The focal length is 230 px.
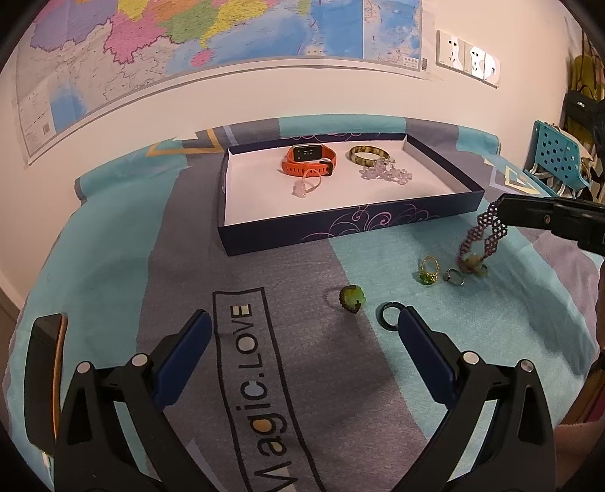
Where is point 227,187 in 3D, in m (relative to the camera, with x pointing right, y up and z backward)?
(-0.091, 0.067, -0.261)

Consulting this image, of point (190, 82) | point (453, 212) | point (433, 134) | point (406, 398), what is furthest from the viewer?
point (433, 134)

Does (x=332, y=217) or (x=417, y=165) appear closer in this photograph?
(x=332, y=217)

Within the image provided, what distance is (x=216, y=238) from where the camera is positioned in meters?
0.21

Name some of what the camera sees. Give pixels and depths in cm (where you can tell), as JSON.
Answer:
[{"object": "silver ring", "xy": [452, 275]}, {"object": "dark ring", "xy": [389, 317]}, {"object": "purple beaded bracelet", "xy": [478, 236]}, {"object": "gold green-stone ring", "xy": [429, 270]}, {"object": "cloth", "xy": [113, 235], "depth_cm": 21.5}]

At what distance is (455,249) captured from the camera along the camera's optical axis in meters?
0.19

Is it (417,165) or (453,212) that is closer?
(453,212)

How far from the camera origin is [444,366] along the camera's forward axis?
6.2 centimetres

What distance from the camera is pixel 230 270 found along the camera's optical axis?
0.18 m

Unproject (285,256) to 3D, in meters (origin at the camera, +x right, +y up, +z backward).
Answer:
(-0.015, -0.010, -0.190)

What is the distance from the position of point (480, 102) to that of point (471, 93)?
4.9cm

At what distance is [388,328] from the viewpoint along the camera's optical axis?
0.461 ft

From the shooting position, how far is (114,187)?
12.52 inches

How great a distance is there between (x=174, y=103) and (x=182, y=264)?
0.30 m

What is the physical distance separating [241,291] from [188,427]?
4.15 inches

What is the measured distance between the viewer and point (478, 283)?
0.525 ft

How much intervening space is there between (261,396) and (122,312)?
13.3 cm

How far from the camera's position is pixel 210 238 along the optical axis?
8.10 inches
